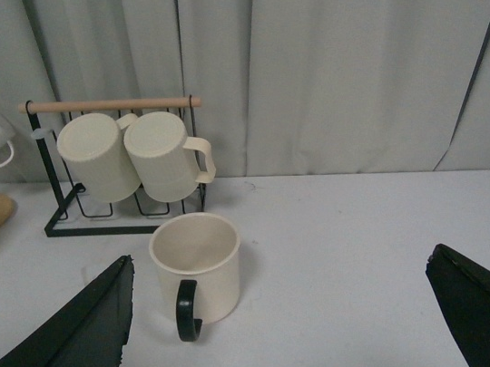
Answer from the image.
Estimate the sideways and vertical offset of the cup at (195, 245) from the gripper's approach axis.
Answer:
6.0 centimeters left, then 22.2 centimeters down.
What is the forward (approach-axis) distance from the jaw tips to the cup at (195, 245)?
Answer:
26.2 centimeters.
